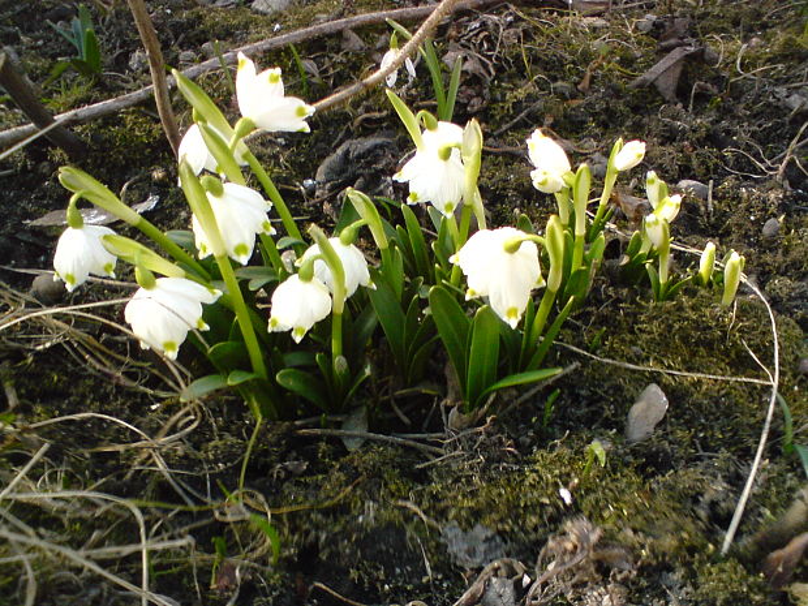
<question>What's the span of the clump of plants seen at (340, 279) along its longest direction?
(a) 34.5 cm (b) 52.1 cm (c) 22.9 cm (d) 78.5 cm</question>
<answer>c</answer>
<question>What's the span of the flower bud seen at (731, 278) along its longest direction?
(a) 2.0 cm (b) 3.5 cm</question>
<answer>a</answer>
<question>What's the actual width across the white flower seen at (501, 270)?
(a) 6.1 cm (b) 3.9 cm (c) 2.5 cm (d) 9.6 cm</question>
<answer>c</answer>
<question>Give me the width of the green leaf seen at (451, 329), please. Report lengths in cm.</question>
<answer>1.1 cm.</answer>
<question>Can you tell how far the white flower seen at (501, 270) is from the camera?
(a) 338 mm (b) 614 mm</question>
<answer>a</answer>
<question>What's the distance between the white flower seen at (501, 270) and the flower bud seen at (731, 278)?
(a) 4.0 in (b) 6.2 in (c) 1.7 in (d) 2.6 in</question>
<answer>a</answer>
